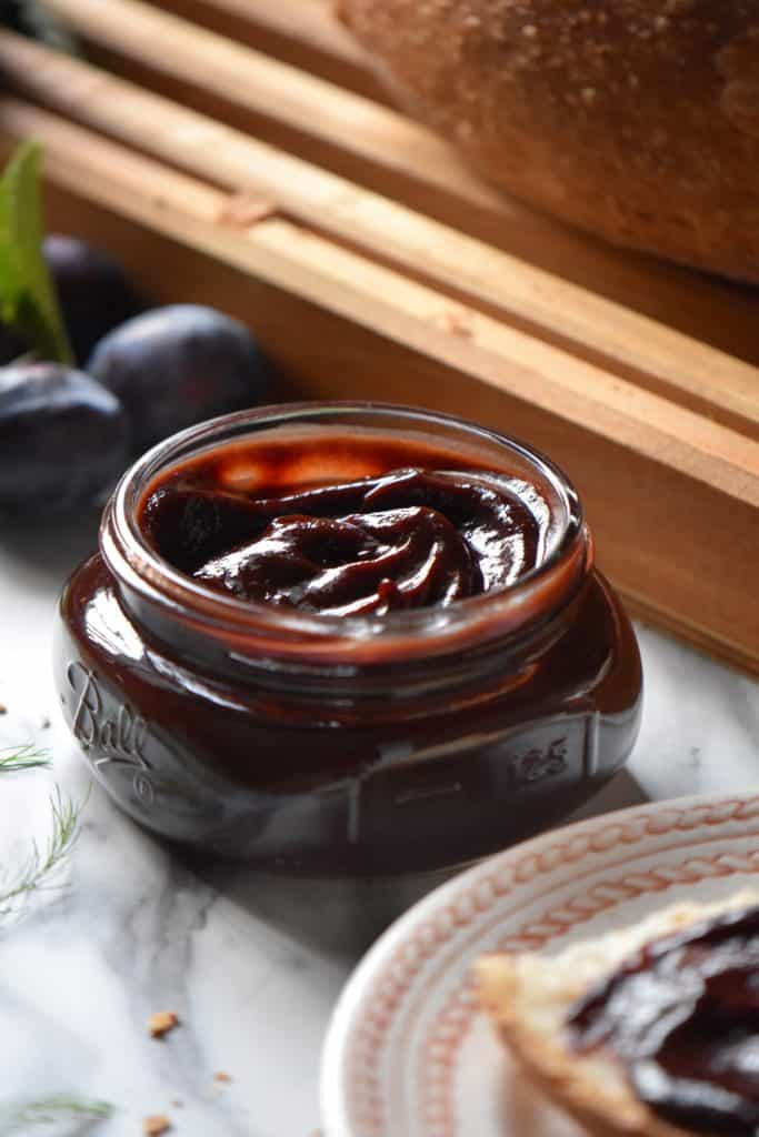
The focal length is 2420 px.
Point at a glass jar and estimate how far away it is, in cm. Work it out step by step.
Location: (346, 685)
Edges: (55, 663), (637, 691)
Size in pixels = √((637 − 55)² + (691 − 663)²) = 583 px
Real size ≈ 9.6 cm
Distance from the camera = focal length × real size ÷ size in pixels = 2420 × 9.6 ÷ 583 = 39.8 cm
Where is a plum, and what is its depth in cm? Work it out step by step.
Location: (180, 370)
Edges: (91, 374), (267, 363)
Size in pixels = √((267 − 91)² + (374 − 363)²) = 176 px
Real size ≈ 3.9 cm
Distance from the camera = focal length × real size ÷ size in pixels = 2420 × 3.9 ÷ 176 = 53.6 cm
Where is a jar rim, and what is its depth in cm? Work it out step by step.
Location: (322, 625)
Edges: (100, 533), (588, 567)
Size in pixels = √((588 − 100)² + (567 − 533)²) = 489 px
Real size ≈ 8.0 cm
Distance from the camera = focal length × real size ÷ size in pixels = 2420 × 8.0 ÷ 489 = 39.6 cm
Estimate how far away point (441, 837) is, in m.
0.40
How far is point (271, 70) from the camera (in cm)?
62.6
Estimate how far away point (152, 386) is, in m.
0.54
